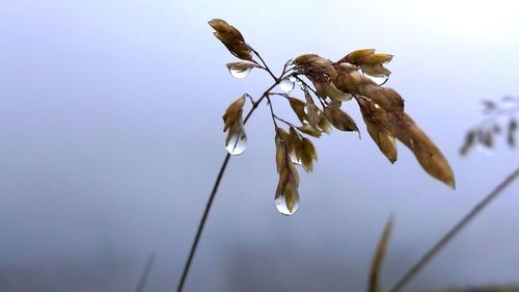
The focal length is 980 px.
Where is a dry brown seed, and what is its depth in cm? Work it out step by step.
Pixel: (422, 148)
Edge pixels: (391, 112), (454, 187)
Size in the image = √((454 − 391)² + (187 − 112)²) = 98 px
Real size ≈ 1.1 cm
Depth = focal length × real size ÷ size in the image = 980 × 1.1 ÷ 98 = 11.0 cm
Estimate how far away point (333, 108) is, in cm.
13.4
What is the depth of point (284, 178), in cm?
13.8
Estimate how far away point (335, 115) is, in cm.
13.4
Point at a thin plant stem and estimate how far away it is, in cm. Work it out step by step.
Pixel: (218, 184)
Edge pixels: (176, 290), (268, 68)
Size in the image = √((268 − 176)² + (290 − 68)²) = 240 px
Real size ≈ 3.3 cm
Depth = focal length × real size ÷ size in the image = 980 × 3.3 ÷ 240 = 13.5 cm
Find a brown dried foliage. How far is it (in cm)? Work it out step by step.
Pixel: (330, 109)
Edge pixels: (228, 68), (453, 174)
Size in the image = √((453 − 228)² + (174 − 68)²) = 249 px
Real size ≈ 3.3 cm
Depth = focal length × real size ÷ size in the image = 980 × 3.3 ÷ 249 = 13.0 cm
